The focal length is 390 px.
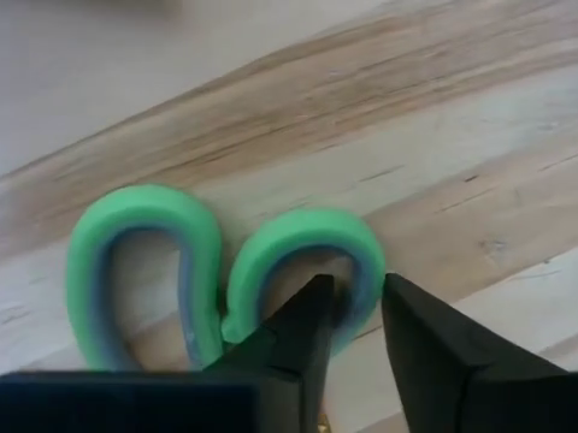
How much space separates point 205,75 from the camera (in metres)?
0.069

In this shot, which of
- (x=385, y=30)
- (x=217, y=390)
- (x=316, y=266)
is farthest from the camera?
(x=316, y=266)

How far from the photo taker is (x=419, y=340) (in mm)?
75

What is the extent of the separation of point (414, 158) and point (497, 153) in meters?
0.019

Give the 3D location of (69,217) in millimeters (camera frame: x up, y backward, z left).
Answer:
(0, -81, 43)

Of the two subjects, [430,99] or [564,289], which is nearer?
[430,99]

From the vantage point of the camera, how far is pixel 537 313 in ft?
0.352

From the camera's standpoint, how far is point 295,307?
8.2cm

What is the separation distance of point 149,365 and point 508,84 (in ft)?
0.356

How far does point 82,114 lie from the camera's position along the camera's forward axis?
7.0cm

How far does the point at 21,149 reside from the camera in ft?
0.238

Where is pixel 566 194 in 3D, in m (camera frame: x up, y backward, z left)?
(0.005, -0.088, -0.067)

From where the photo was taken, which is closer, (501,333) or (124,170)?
(124,170)

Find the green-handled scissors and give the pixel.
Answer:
(208, 279)

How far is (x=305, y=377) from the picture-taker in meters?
0.060

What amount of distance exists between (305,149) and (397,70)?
0.075 ft

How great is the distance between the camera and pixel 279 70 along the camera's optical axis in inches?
2.73

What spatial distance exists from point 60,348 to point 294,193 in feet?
0.227
